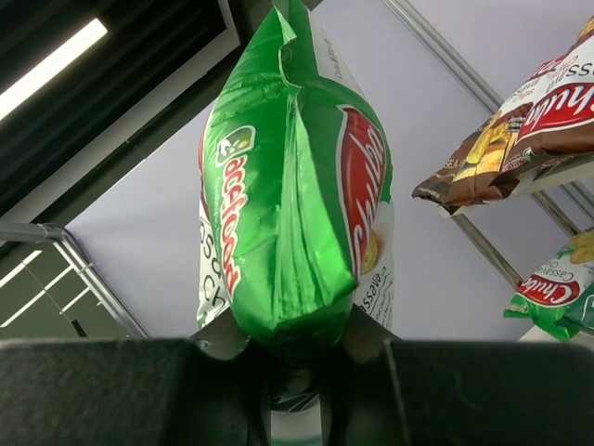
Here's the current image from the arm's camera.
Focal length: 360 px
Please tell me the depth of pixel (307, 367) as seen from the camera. 9.5 centimeters
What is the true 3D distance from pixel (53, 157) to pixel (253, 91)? 265.5 centimeters
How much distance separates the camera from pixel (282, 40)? 12.9 centimeters
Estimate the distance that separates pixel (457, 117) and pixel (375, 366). 97.0 centimeters
